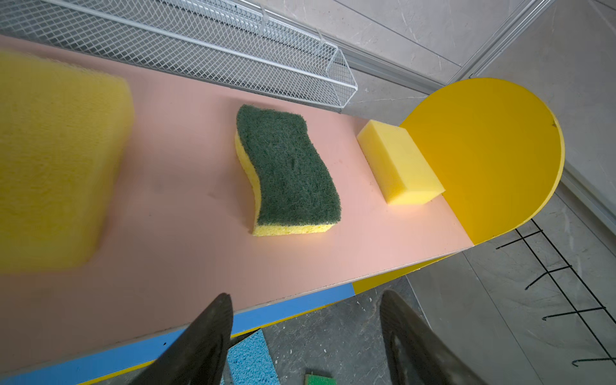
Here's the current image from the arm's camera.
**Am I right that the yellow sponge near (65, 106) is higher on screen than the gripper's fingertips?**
Yes.

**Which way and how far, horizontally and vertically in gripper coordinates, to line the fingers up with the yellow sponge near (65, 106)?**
The in-plane displacement from the gripper axis to the yellow sponge near (65, 106) amounts to 133 mm left and 69 mm up.

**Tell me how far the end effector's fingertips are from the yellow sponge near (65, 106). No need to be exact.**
The gap between the jaw tips and the yellow sponge near (65, 106) is about 163 mm.

